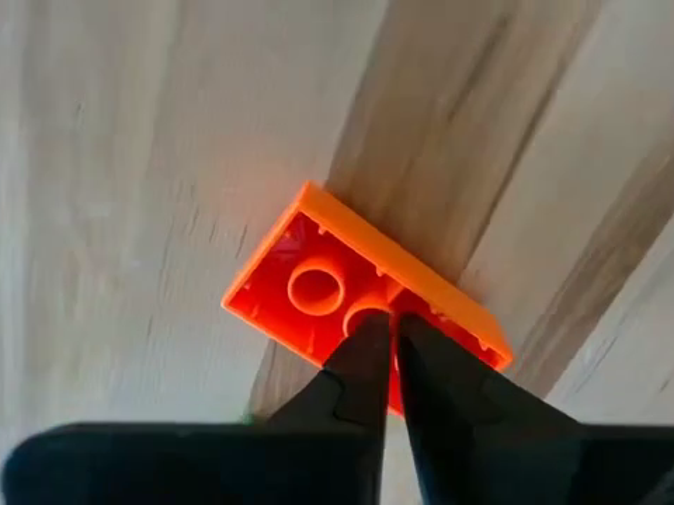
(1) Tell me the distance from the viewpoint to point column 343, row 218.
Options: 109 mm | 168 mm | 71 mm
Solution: 109 mm
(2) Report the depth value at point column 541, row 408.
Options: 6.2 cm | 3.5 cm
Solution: 6.2 cm
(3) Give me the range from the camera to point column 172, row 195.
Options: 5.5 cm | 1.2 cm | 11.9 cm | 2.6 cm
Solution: 11.9 cm
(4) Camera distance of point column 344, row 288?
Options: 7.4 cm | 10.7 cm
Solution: 10.7 cm
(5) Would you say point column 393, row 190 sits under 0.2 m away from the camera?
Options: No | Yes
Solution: Yes
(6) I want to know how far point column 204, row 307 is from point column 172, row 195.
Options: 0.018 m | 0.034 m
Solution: 0.034 m
